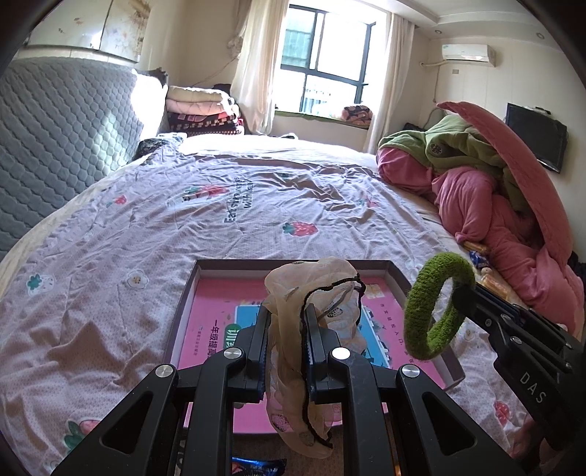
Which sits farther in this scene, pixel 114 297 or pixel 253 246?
pixel 253 246

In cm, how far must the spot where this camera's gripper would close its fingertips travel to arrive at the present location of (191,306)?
18.3

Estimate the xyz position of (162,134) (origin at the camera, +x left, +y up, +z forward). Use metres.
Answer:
(0.848, 0.784, 1.192)

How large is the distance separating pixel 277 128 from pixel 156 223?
2.51 m

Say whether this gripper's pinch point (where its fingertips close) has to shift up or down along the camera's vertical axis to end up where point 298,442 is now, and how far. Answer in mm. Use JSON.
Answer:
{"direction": "down", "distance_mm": 55}

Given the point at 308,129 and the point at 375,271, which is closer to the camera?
the point at 375,271

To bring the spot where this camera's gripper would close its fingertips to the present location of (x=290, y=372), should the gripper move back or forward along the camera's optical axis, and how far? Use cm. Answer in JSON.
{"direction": "back", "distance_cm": 4.2}

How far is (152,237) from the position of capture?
1.171ft

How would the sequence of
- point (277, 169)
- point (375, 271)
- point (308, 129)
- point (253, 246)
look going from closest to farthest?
point (375, 271) → point (253, 246) → point (277, 169) → point (308, 129)

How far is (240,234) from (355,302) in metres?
0.32

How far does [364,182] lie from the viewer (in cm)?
76.6

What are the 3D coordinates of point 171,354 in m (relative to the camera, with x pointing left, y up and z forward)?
(0.117, -0.102, 0.186)

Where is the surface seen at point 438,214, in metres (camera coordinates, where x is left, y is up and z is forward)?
(-0.546, 0.137, 0.693)

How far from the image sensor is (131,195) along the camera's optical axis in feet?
1.57

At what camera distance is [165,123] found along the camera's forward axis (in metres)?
1.33

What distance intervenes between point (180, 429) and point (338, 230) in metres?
0.46

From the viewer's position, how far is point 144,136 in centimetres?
99.2

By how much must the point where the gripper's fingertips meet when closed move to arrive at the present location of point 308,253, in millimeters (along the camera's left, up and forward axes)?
(-34, 31, 267)

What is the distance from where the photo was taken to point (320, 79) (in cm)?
269.6

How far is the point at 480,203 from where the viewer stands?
0.47 meters

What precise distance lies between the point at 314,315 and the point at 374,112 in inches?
124.30

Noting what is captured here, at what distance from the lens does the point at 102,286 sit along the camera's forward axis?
23.8 centimetres

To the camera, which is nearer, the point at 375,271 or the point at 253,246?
the point at 375,271

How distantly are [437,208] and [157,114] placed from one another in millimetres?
1702

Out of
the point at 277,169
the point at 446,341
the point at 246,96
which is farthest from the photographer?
the point at 246,96

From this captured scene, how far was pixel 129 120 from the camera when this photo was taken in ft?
2.64

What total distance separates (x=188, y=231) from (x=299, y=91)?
132.01 inches
